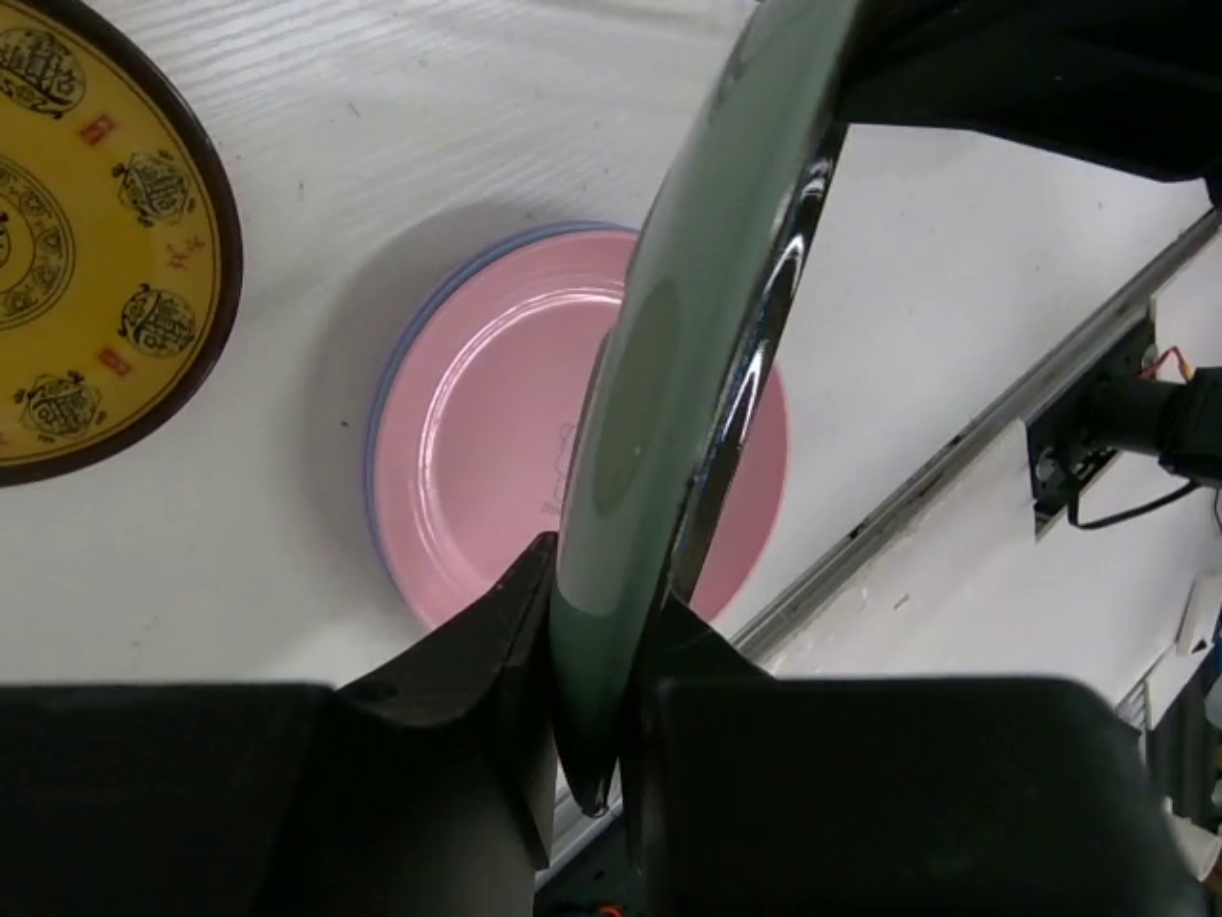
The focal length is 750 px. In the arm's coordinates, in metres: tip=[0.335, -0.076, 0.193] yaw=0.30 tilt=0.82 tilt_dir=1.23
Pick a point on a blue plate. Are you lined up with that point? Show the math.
Blue plate: at (377, 411)
Spot straight below the gripper: (376, 424)
Gap right in the image ≈ 0.003 m
Gap up in the image ≈ 0.002 m
Image right, in the arm's axes = (cos(yaw), sin(yaw)) = (cos(0.30), sin(0.30)) = (0.955, 0.296)
Image up, in the arm's axes = (-sin(yaw), cos(yaw)) = (-0.296, 0.955)
Move = gap right × image right + gap up × image up = 0.003 × (0.955, 0.296) + 0.002 × (-0.296, 0.955) = (0.002, 0.003) m
Target = tip + move = (0.335, -0.076) + (0.002, 0.003) = (0.337, -0.073) m
Distance to move = √(0.002² + 0.003²) = 0.004 m
Lined up (within 0.02 m)? 0.004 < 0.02, so yes
